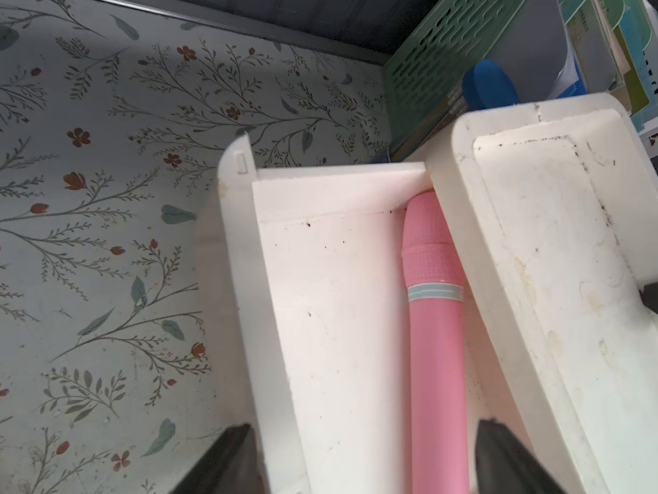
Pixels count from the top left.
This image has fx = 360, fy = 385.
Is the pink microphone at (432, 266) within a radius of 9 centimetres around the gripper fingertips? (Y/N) N.
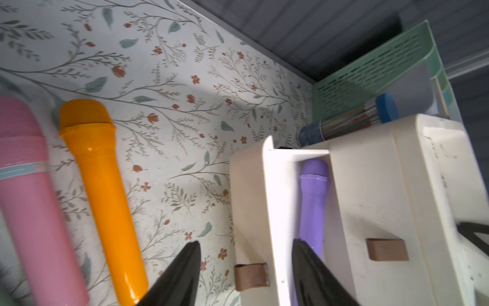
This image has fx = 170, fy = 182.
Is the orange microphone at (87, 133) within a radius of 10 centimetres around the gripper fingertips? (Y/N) N.
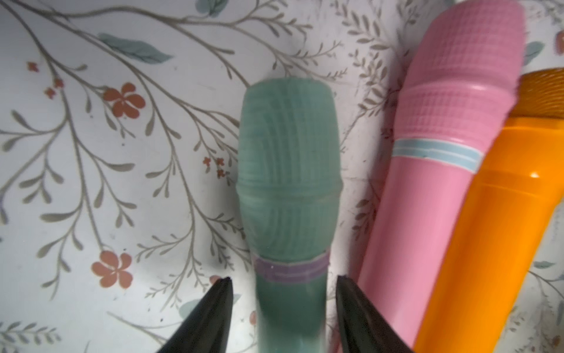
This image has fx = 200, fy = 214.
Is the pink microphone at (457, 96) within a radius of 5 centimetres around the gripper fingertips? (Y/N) N.
